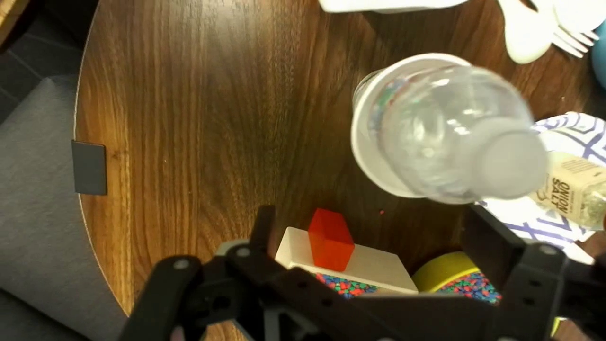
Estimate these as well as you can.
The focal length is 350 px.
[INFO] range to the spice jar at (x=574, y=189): 12 inches
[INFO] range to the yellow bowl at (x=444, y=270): 14 inches
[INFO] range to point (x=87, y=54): 11 inches
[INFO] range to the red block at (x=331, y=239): 12 inches
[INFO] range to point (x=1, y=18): 19 inches
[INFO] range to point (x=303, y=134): 13 inches
